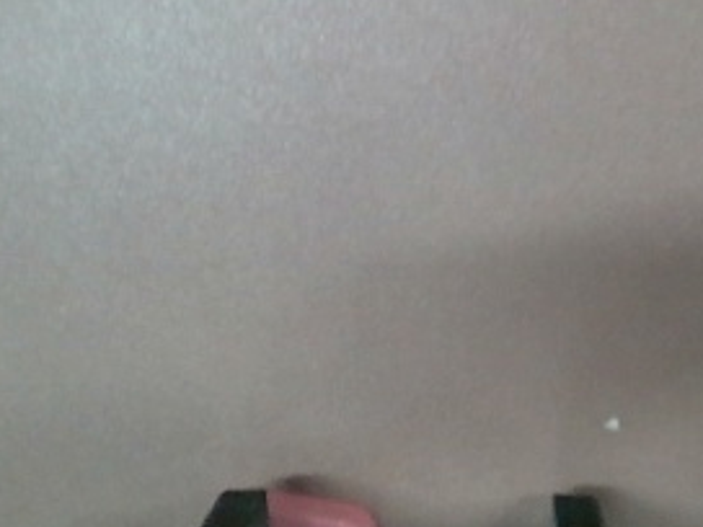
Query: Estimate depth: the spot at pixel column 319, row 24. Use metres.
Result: 0.161 metres
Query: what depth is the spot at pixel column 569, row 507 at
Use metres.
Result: 0.150 metres
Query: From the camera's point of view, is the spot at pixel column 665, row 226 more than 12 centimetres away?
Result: yes
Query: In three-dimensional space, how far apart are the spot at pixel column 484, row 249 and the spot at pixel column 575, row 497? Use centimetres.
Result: 4.1 centimetres
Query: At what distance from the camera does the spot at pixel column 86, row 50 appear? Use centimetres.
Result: 17.1 centimetres
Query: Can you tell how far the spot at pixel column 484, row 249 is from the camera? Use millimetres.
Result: 159 millimetres
